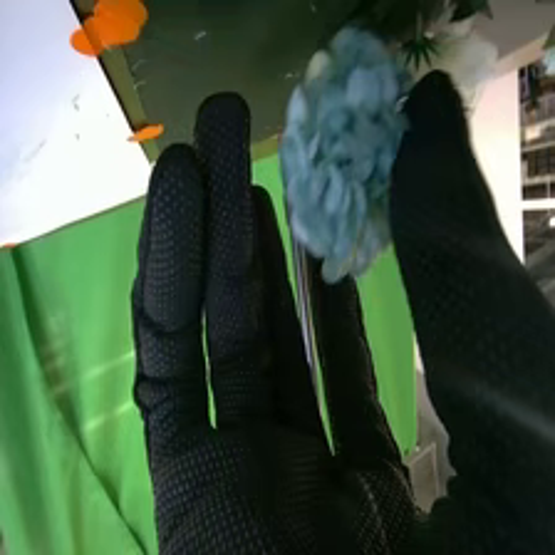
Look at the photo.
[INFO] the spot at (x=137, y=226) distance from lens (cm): 116.9
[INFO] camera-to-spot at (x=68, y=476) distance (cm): 109.0
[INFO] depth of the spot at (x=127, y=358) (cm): 118.0
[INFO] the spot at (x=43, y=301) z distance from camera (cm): 105.4
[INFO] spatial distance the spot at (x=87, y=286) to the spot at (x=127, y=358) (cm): 22.3
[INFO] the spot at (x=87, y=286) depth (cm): 111.1
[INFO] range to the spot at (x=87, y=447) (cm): 112.6
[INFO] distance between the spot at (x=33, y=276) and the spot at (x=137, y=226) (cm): 37.1
